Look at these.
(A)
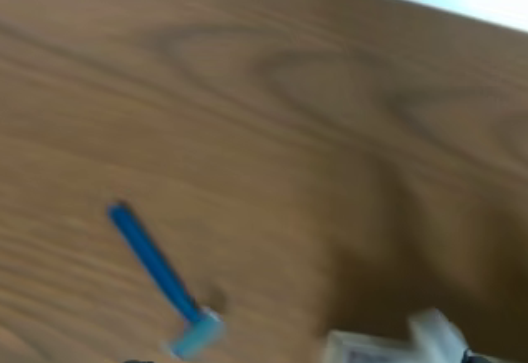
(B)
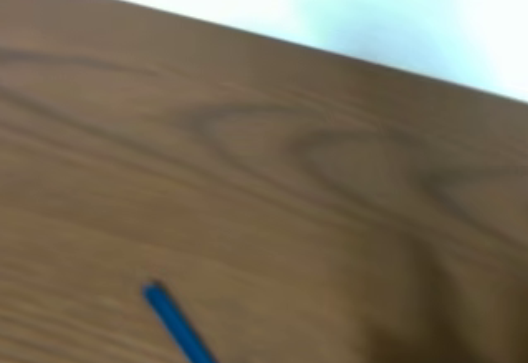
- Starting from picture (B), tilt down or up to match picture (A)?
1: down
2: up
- 1: down
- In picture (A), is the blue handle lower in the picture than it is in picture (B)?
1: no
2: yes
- 1: no
